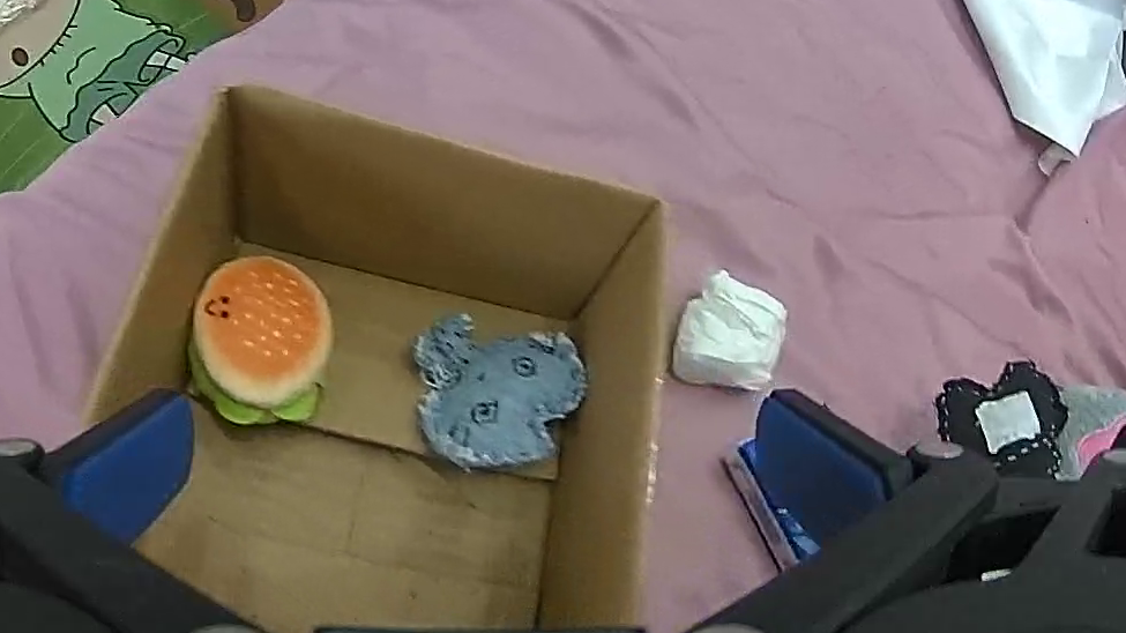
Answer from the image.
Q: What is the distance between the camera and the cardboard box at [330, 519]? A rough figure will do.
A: 29cm
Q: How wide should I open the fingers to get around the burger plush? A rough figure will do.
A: 5cm
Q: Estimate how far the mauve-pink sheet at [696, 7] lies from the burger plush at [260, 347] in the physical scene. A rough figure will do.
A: 31cm
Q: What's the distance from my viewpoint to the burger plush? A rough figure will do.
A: 28cm
